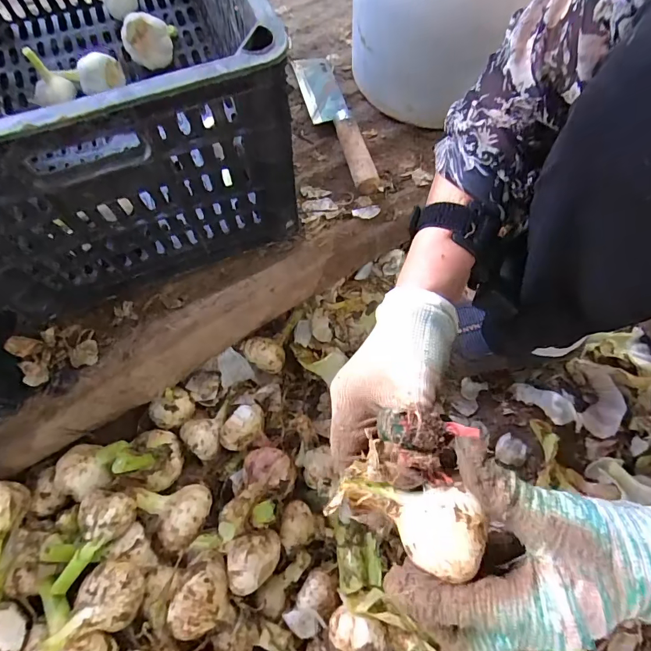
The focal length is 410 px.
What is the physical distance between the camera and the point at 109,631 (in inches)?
14.43

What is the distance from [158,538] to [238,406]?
14.2 cm

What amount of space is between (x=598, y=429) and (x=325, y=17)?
0.700m

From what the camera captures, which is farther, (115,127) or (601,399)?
(601,399)

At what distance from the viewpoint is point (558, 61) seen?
239 mm

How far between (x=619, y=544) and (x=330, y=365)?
30.5 cm

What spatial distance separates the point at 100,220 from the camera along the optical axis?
33.8 cm

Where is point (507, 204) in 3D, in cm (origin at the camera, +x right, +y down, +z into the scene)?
(13.2, -8.9, 29.2)

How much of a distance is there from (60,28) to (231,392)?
21.48 inches

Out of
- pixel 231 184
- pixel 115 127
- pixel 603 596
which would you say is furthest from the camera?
pixel 231 184

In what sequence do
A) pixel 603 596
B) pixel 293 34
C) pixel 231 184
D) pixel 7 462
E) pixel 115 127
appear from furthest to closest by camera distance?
pixel 293 34 → pixel 7 462 → pixel 231 184 → pixel 115 127 → pixel 603 596

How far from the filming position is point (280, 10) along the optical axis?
62.7 centimetres

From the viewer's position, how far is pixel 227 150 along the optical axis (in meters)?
0.314

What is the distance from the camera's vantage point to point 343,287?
54.3 cm

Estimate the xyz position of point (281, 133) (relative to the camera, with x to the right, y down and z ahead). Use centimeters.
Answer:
(-3.4, -15.1, 31.2)

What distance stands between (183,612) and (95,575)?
0.089 m

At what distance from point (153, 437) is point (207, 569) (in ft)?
0.471

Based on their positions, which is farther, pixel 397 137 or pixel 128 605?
pixel 397 137

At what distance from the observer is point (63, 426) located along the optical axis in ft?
1.342

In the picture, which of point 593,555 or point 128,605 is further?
point 128,605

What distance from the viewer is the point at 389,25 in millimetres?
426

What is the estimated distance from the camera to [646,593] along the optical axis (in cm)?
20.5

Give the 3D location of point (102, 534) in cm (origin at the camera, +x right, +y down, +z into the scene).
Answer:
(-20.1, 18.5, 38.6)
